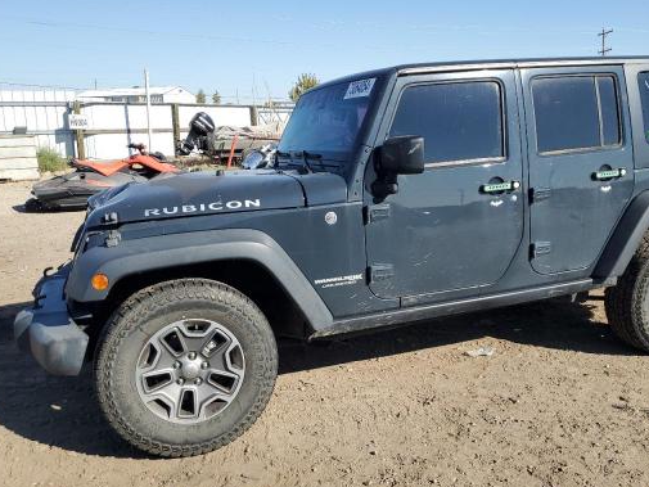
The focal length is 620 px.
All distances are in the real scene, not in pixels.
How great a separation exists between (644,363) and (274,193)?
2.81 meters

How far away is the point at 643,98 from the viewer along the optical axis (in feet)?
13.4

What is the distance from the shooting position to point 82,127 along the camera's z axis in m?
19.3

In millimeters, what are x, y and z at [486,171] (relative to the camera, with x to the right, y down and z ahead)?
(972, -432, 3671)

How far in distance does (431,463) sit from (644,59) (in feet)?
10.1

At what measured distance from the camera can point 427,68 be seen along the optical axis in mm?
3610

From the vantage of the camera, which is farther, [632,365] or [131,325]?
[632,365]

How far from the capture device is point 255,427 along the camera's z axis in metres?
3.51

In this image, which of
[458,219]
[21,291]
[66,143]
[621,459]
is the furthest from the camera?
[66,143]

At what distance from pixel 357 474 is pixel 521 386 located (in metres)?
1.41

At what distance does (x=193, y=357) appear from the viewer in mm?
3221

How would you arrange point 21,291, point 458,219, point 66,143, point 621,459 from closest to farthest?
1. point 621,459
2. point 458,219
3. point 21,291
4. point 66,143

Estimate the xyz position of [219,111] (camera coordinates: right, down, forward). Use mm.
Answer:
(-3716, -4681, 22173)

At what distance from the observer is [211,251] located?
3131 mm

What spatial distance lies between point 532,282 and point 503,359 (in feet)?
2.26

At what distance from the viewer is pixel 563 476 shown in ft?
9.35

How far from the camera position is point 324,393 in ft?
12.8

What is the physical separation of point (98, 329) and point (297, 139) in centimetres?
178

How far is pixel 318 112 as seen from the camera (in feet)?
13.7

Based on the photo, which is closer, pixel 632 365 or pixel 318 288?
pixel 318 288

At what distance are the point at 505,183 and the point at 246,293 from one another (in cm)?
171

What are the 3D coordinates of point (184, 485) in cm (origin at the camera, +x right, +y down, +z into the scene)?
(-67, 116, 298)

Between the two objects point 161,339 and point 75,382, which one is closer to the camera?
point 161,339
